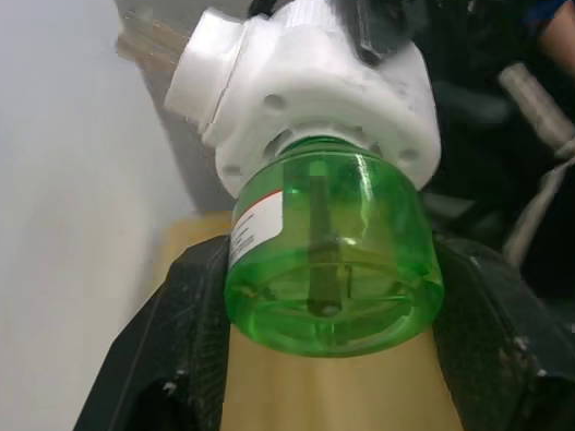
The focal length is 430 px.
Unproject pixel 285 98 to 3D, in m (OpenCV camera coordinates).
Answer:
(-0.001, -0.025, 0.093)

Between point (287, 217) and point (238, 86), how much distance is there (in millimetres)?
38

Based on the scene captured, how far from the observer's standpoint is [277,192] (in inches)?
3.22

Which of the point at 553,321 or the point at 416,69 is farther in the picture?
the point at 416,69

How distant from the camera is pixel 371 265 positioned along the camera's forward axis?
0.234 ft

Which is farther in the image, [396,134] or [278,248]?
[396,134]

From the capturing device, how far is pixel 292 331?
8.9 cm

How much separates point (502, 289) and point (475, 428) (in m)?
0.02

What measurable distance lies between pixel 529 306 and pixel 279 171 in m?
0.05

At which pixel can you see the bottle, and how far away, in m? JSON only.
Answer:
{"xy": [331, 259], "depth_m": 0.071}

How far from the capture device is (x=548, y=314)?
6.4 cm

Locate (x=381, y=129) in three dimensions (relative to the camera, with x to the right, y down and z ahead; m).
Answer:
(0.022, -0.020, 0.100)

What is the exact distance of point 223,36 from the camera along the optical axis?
0.340ft

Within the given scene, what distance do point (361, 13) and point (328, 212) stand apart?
2.02 inches

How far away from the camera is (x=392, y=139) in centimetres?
10.4

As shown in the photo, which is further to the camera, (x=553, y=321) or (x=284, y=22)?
(x=284, y=22)

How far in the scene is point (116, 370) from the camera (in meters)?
0.06

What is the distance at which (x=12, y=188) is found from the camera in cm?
31.3
